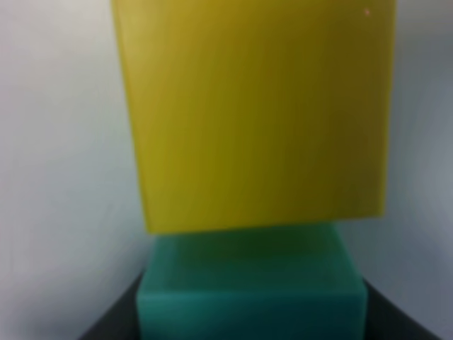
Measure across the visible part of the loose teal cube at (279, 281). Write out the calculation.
Actual size ≈ 4.4 cm
Endpoints: (141, 281), (362, 281)
Apparent size = 362 - 141 = 221 px
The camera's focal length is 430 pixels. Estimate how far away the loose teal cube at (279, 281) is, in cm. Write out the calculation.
Distance from the camera = focal length · actual size / apparent size = 430 · 4.4 / 221 = 8.6 cm
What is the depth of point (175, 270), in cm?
9.0
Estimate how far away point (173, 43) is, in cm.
7.4
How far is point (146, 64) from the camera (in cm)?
7.5
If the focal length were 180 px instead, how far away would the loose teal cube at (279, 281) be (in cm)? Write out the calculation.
Distance from the camera = focal length · actual size / apparent size = 180 · 4.4 / 221 = 3.6 cm
